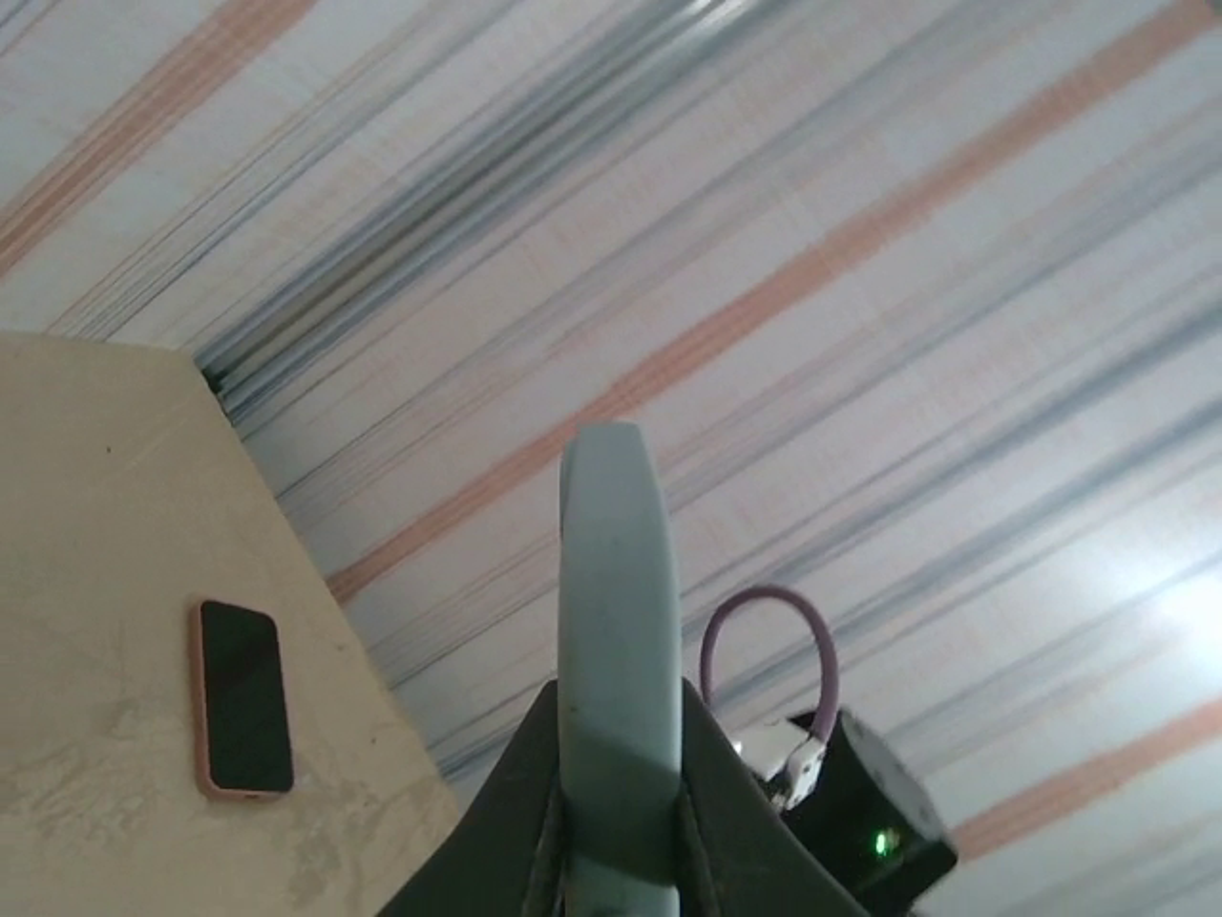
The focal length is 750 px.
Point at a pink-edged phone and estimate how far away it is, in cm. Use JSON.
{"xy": [243, 753], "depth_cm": 51.3}
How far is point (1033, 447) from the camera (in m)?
0.666
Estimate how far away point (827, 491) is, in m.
0.700
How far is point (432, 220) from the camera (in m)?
0.738
